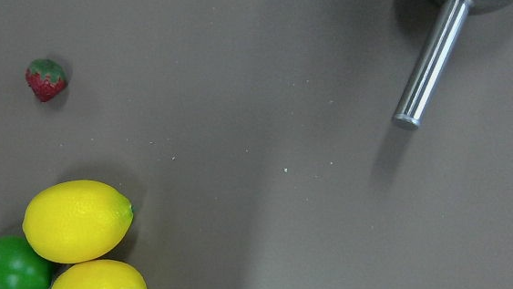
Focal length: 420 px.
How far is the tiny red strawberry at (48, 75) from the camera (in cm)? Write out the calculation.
Real size: about 3.2 cm
Endpoints: (31, 89), (60, 66)
Apparent size = sqrt((60 - 31)^2 + (89 - 66)^2) = 37 px
Depth = focal length * real size / apparent size = 420 * 3.2 / 37 = 36.3 cm
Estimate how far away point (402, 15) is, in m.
0.333
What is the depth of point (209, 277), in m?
0.365
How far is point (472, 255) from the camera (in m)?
0.330
